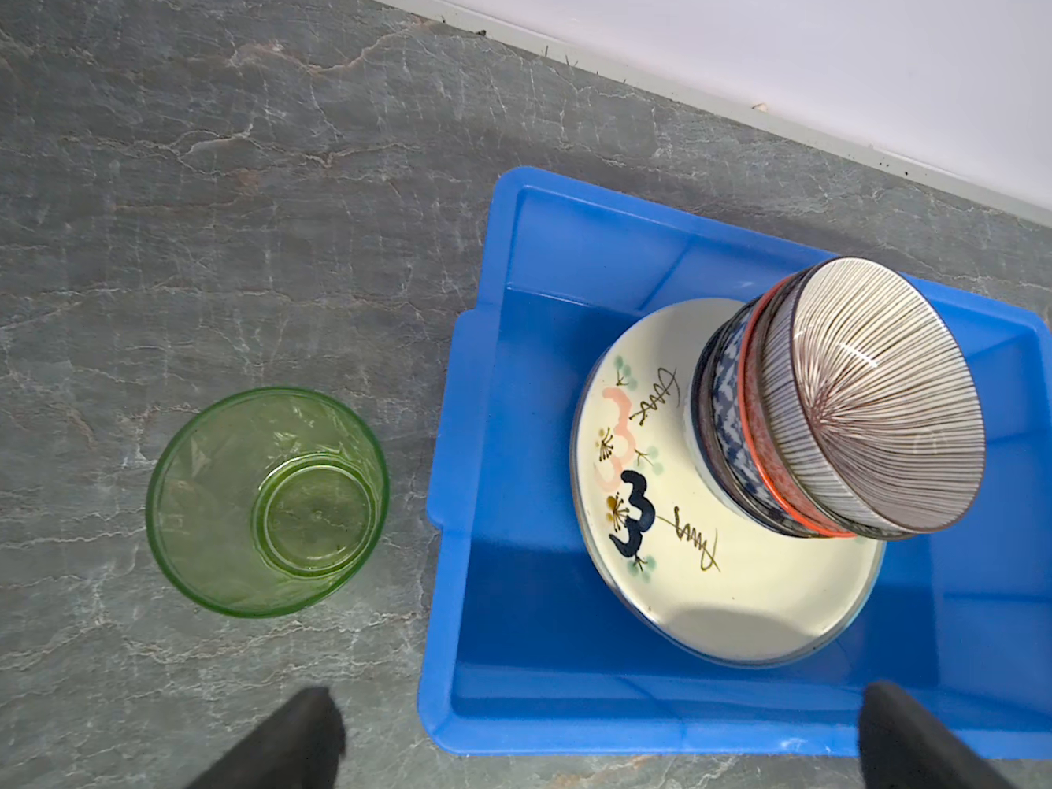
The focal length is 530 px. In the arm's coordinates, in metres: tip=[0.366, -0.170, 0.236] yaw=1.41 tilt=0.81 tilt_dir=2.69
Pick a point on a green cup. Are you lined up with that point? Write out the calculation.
Green cup: at (268, 501)
Going straight down, the gripper lands at: (464, 637)
Error right in the image: about -0.108 m
Error up in the image: about 0.066 m
Image right, in the arm's axes = (cos(yaw), sin(yaw)) = (cos(1.41), sin(1.41)) = (0.160, 0.987)
Image up, in the arm's axes = (-sin(yaw), cos(yaw)) = (-0.987, 0.160)
Move = error right * image right + error up * image up = -0.108 * (0.160, 0.987) + 0.066 * (-0.987, 0.160) = (-0.082, -0.096) m
Goal = tip + move = (0.366, -0.170) + (-0.082, -0.096) = (0.284, -0.266) m
Length of the move = sqrt((-0.082)^2 + (-0.096)^2) = 0.126 m
Lined up (within 0.02 m)? 0.126 >= 0.02, so no
